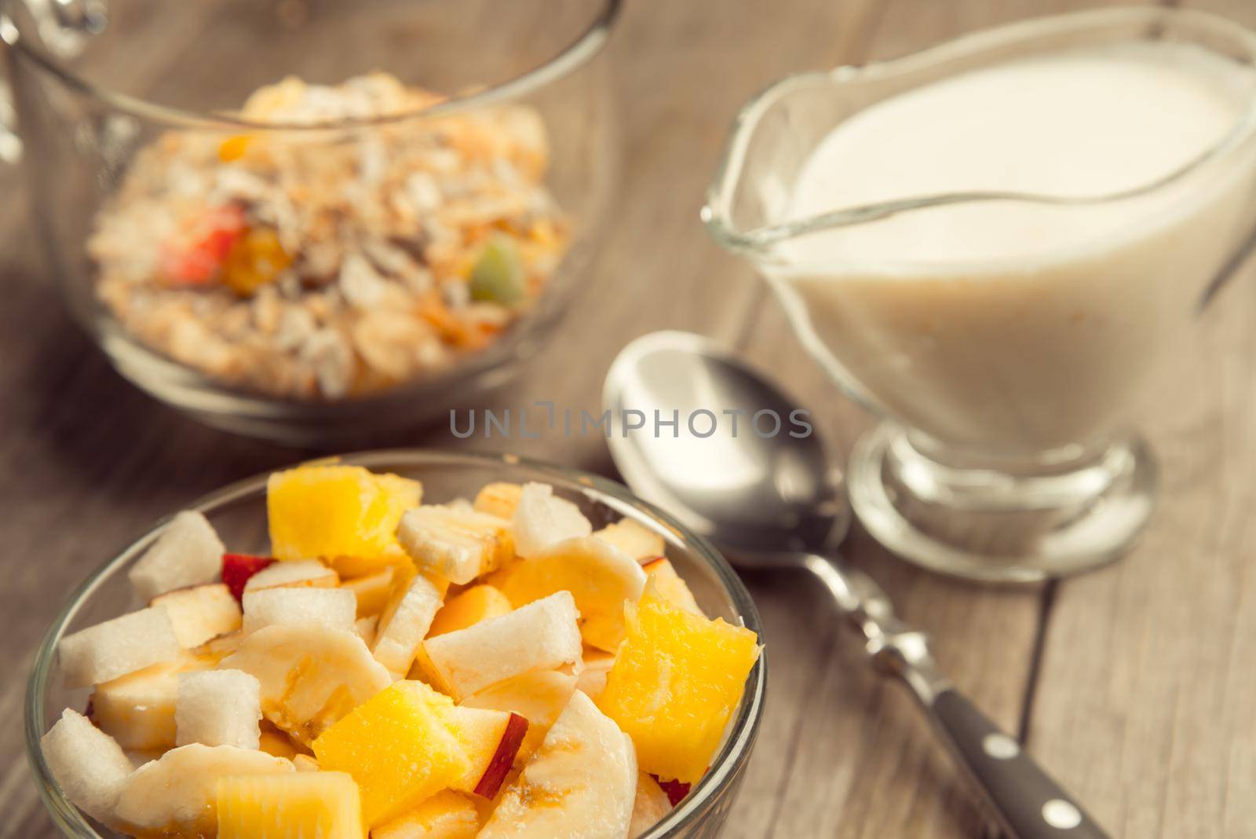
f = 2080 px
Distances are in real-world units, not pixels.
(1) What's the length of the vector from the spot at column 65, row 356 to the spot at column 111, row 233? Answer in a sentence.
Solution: My estimate is 2.3 inches.
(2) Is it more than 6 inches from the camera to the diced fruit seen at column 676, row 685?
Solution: yep
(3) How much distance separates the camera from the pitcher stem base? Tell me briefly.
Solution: Estimated at 17.5 inches.
